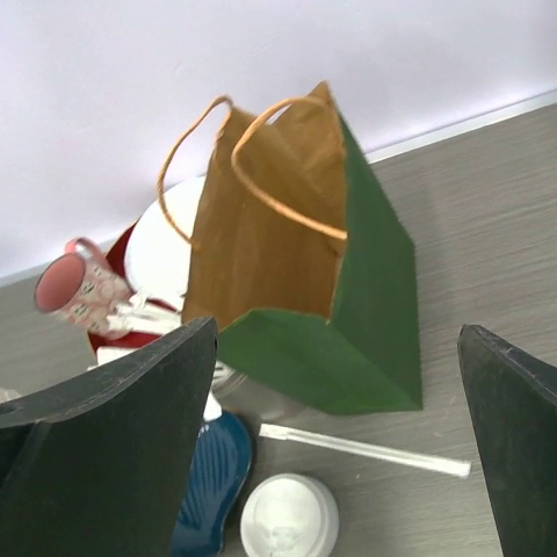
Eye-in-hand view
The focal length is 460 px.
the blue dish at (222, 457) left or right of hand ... left
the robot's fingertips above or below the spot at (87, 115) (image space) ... below
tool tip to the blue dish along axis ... 4 inches
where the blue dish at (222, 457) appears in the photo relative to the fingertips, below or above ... below
